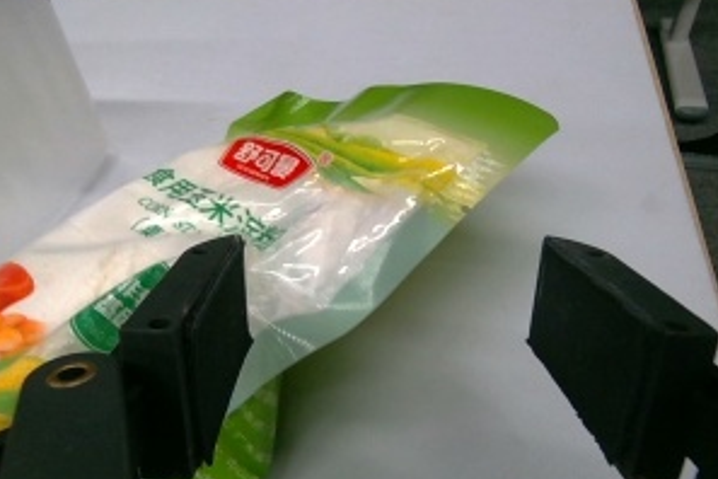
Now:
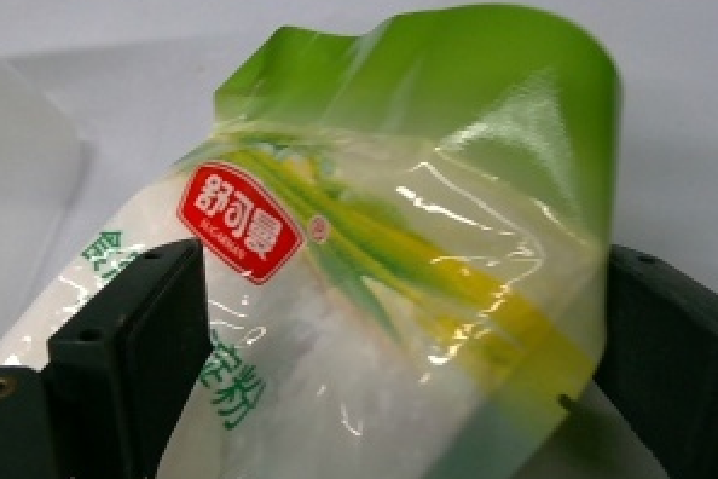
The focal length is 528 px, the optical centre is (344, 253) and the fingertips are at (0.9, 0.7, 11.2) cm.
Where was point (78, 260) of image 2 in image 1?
[138, 181]
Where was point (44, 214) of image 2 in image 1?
[65, 195]
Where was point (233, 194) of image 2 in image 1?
[263, 151]
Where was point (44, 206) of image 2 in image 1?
[67, 190]
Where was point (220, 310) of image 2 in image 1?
[251, 204]
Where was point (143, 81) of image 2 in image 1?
[163, 123]
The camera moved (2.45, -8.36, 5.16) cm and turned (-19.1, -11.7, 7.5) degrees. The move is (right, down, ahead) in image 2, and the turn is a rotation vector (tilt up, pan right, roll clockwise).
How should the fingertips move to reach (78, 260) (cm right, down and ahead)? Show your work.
In image 1: (138, 181)
Lens distortion: small
With the camera's turn undone = (138, 181) rotated by (19.1, 11.7, -7.5) degrees = (222, 19)
Disparity in y = 19 − 260 = -241 px
Pixels from centre = 19 − 253 = -234 px
Depth = (focal length × move down − pixels from centre × move ahead) / disparity = (528 × (-8.36) − (-234) × 5.16) / (-241) = (-4414.08 − (-1207.44)) / (-241) = -3206.64 / (-241) = 13.3 cm
Right of the camera = (x − centre x) × depth / focal length = (78 − 344) × 13.3 / 528 = -6.7 cm
Down from the camera = (y − centre y) × depth / focal length = (260 − 253) × 13.3 / 528 = 0.2 cm
From the fingertips = (right, down, depth) − fingertips = (-6.7, 0.2, 13.3) − (0.9, 0.7, 11.2) = (-7.6, -0.5, 2.1) cm
Is that point where the fingertips would close? no
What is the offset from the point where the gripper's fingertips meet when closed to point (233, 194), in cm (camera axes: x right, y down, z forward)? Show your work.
In image 1: (263, 151)
Lens distortion: small
With the camera's turn undone = (263, 151) rotated by (19.1, 11.7, -7.5) degrees = (342, -43)
Disparity in y = -43 − 194 = -237 px
Pixels from centre = -43 − 253 = -296 px
Depth = (focal length × move down − pixels from centre × move ahead) / disparity = (528 × (-8.36) − (-296) × 5.16) / (-237) = (-4414.08 − (-1527.36)) / (-237) = -2886.72 / (-237) = 12.2 cm
Right of the camera = (x − centre x) × depth / focal length = (233 − 344) × 12.2 / 528 = -2.6 cm
Down from the camera = (y − centre y) × depth / focal length = (194 − 253) × 12.2 / 528 = -1.4 cm
From the fingertips = (right, down, depth) − fingertips = (-2.6, -1.4, 12.2) − (0.9, 0.7, 11.2) = (-3.5, -2.1, 1.0) cm
Is that point where the fingertips would close? no
